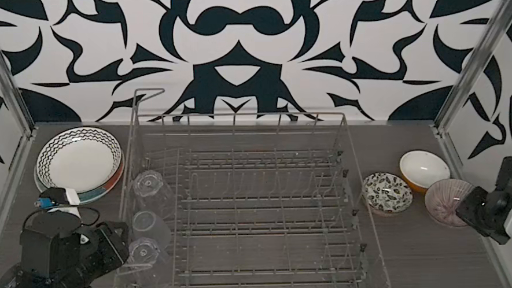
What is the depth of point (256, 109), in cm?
124.5
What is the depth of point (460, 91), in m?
1.163
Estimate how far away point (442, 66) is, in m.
1.141
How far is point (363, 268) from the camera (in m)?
0.872
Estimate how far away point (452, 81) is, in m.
1.168
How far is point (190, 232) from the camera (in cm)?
96.0
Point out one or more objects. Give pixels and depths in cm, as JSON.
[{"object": "grey wire dish rack", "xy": [235, 215], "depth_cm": 100.0}, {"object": "clear faceted plastic cup", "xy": [198, 261], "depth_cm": 98.7}]
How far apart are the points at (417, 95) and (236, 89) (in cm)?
50.2
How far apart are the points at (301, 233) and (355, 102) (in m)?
0.451
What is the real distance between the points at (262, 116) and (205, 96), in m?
0.179
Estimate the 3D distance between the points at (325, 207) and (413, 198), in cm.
20.3
